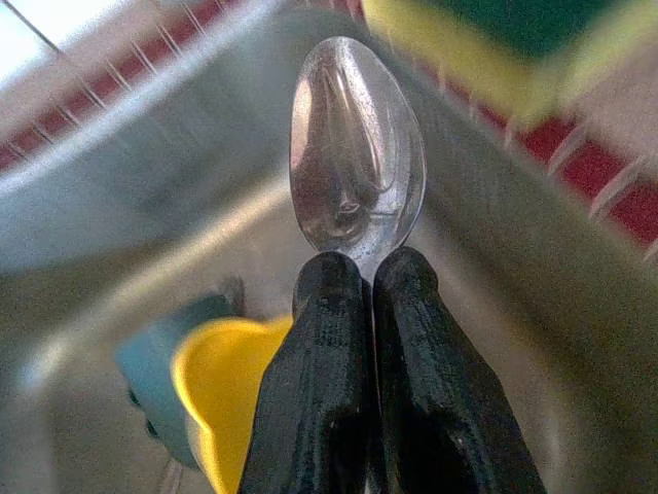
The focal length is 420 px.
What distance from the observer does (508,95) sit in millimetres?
140

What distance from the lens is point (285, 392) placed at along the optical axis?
0.200 feet

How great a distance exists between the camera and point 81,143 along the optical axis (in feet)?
0.843

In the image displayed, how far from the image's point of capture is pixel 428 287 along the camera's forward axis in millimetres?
78

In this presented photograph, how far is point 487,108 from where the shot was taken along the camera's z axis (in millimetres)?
151

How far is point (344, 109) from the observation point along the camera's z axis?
122mm

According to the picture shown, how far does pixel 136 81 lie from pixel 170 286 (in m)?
0.171

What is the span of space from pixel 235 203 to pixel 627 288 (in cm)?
27.6

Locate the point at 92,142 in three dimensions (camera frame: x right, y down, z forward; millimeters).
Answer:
(-148, -66, 255)

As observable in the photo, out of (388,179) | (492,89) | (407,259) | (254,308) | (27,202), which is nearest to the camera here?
(407,259)

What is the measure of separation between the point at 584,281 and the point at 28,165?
1.038 ft

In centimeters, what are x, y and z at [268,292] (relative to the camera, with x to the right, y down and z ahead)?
(-5.2, 3.6, 34.3)

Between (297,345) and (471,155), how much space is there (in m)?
0.142

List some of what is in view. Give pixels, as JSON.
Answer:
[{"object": "single metal spoon", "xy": [358, 159]}]

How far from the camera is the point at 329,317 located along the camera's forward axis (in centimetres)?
7.1

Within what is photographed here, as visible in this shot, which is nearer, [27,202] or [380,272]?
[380,272]

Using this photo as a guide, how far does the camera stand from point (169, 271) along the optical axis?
356mm
